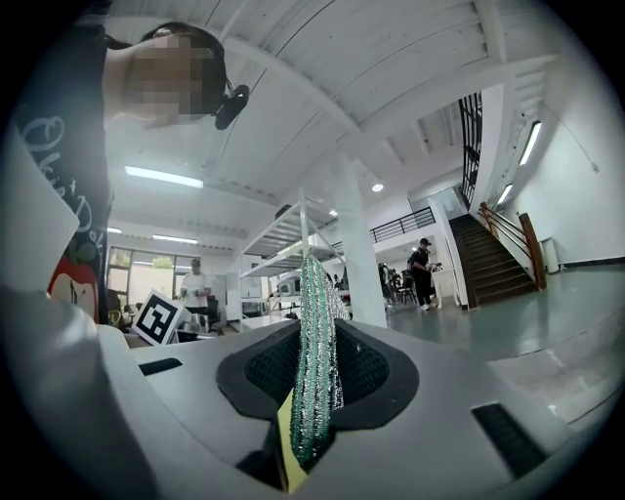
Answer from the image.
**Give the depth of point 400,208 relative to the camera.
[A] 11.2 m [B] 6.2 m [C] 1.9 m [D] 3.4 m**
B

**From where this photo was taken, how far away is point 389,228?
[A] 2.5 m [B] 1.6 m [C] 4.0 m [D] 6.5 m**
D

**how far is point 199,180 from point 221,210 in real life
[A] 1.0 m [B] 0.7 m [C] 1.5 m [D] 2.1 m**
C

